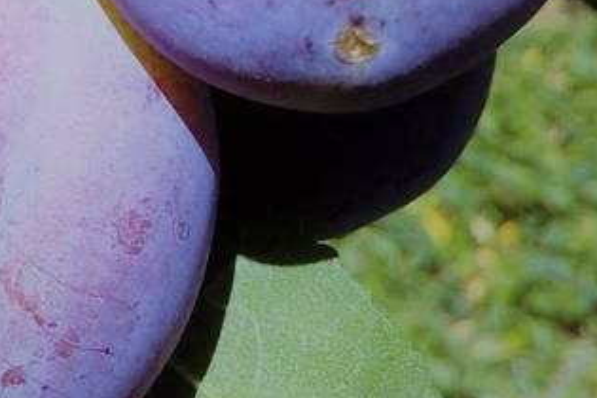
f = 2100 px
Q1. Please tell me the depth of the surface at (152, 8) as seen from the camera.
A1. 15.2 cm.

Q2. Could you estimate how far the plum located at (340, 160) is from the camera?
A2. 18.8 cm.

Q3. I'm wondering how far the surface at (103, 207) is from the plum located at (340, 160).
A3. 3.7 cm.

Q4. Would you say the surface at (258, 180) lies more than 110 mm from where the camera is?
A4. Yes.

